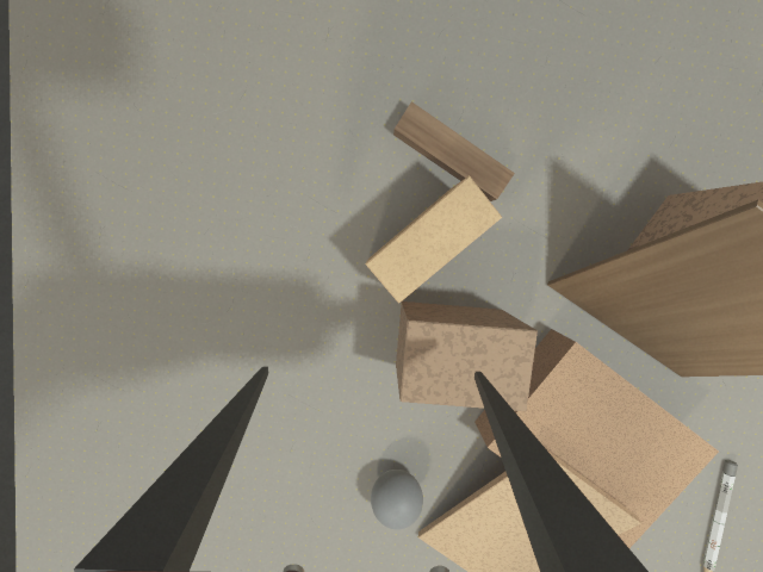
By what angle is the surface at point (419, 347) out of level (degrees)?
~0°
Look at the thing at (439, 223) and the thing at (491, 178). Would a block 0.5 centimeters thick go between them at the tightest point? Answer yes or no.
yes
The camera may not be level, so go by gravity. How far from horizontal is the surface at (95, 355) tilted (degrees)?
~0°
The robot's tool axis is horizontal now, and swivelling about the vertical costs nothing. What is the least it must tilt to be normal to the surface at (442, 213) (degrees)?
~90°
